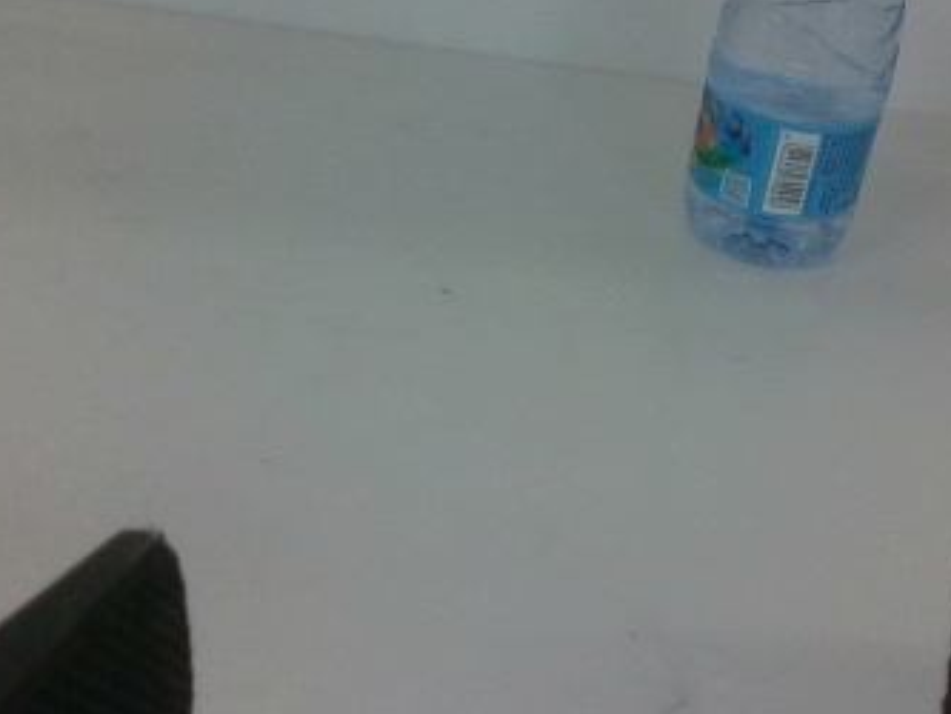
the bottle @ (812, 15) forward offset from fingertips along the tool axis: 34.5 cm.
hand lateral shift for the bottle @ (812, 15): Right: 9.5 cm.
